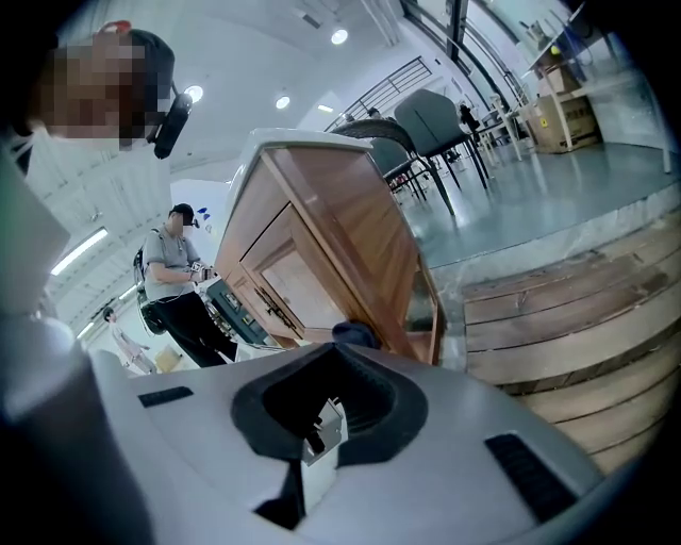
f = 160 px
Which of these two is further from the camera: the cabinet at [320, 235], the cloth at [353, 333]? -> the cloth
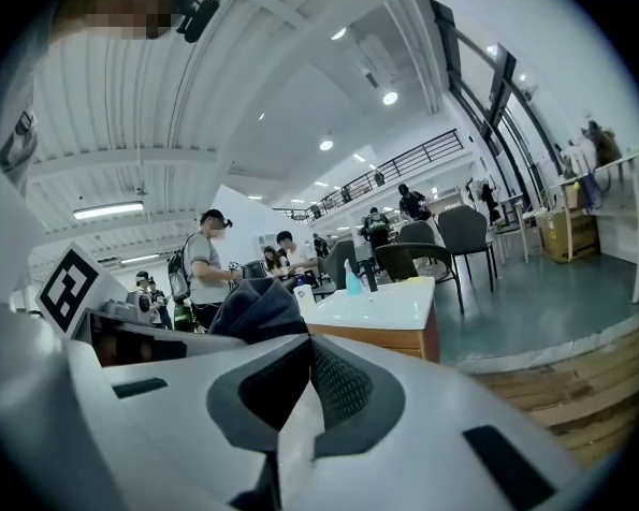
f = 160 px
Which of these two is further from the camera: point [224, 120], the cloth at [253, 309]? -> point [224, 120]
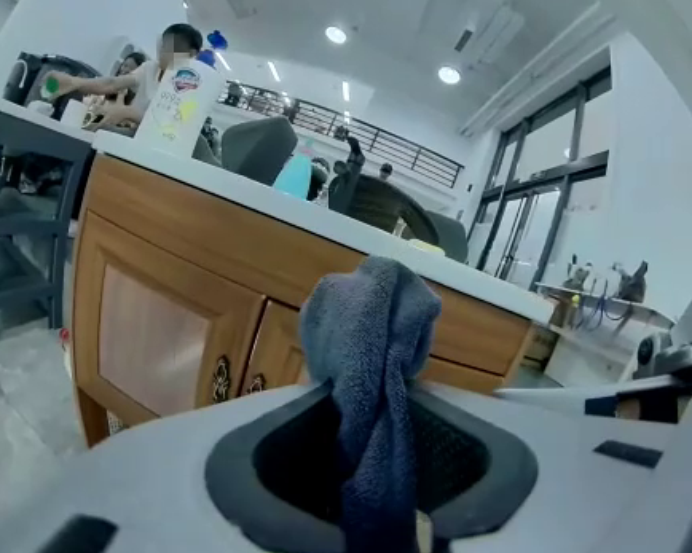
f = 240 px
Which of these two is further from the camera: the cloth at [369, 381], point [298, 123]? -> point [298, 123]
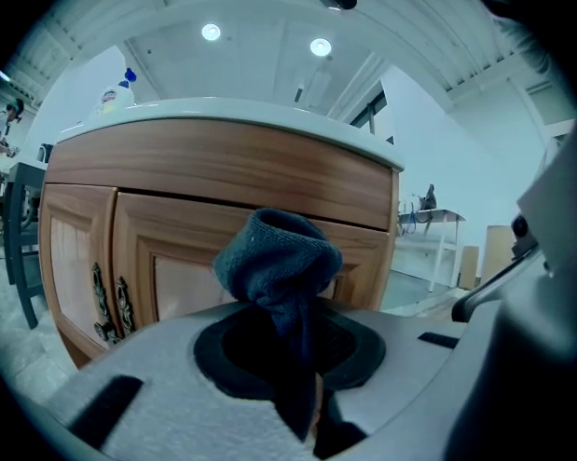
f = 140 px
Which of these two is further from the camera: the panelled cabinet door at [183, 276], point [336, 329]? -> the panelled cabinet door at [183, 276]
